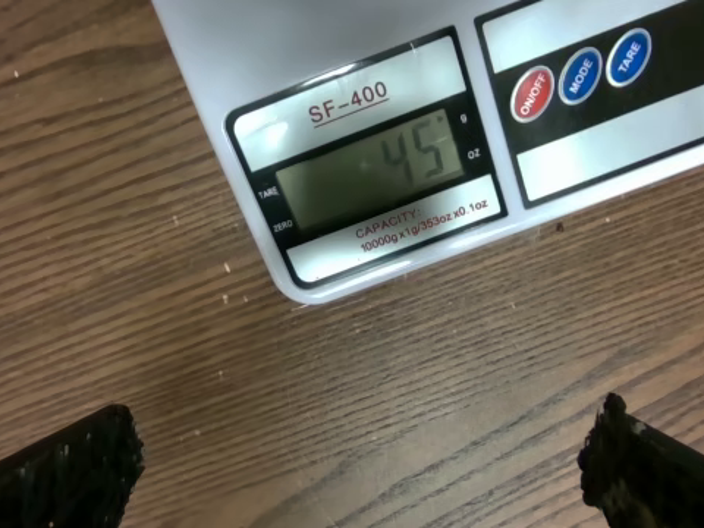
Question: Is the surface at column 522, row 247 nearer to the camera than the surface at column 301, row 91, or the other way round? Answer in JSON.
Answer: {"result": "surface at column 301, row 91"}

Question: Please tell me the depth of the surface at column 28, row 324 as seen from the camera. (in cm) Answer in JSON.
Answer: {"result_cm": 16.7}

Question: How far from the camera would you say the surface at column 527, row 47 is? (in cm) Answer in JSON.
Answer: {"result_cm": 12.9}

